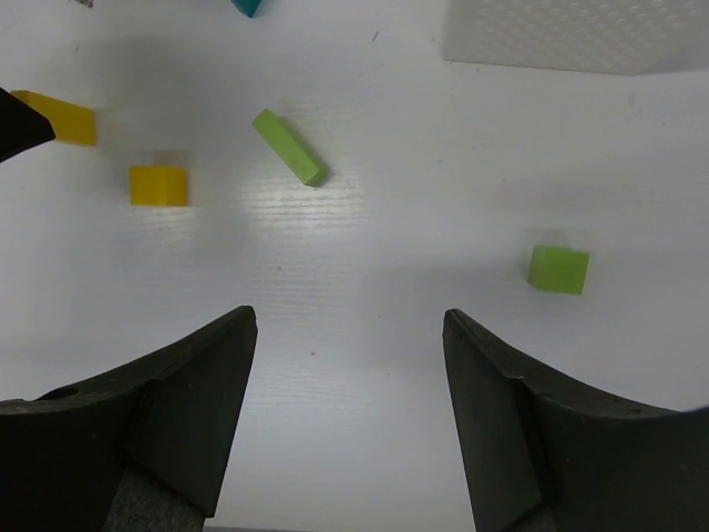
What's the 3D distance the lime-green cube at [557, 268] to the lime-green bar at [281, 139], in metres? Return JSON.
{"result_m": 0.180}

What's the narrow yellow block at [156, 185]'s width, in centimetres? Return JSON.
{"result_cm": 2.4}

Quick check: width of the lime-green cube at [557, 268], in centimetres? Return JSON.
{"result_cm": 3.1}

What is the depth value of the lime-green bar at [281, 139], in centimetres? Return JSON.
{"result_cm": 26.0}

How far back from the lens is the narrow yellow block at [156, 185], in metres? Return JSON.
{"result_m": 0.272}

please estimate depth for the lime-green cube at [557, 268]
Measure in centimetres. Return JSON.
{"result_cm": 25.2}

